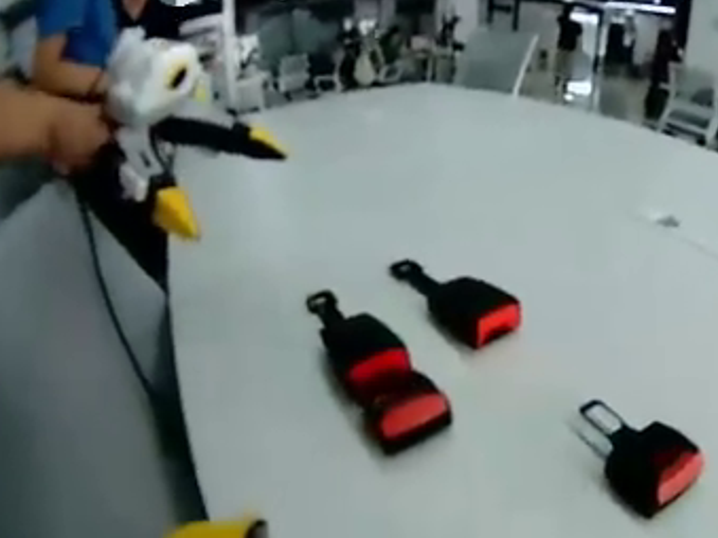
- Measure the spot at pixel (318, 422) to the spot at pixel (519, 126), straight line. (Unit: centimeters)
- From the spot at pixel (318, 422) to the spot at pixel (519, 126) it is 96.9 centimeters.
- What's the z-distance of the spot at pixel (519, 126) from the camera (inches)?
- The depth of the spot at pixel (519, 126) is 40.8 inches.
